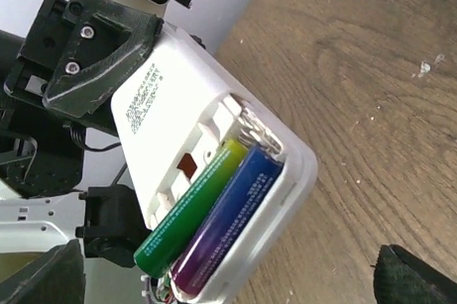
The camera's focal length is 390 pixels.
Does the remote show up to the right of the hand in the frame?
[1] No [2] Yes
[1]
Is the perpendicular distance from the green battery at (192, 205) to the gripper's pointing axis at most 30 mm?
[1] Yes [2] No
[1]
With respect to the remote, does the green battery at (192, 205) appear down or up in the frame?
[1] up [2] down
[2]
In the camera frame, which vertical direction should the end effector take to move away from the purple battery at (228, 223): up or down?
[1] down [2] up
[1]
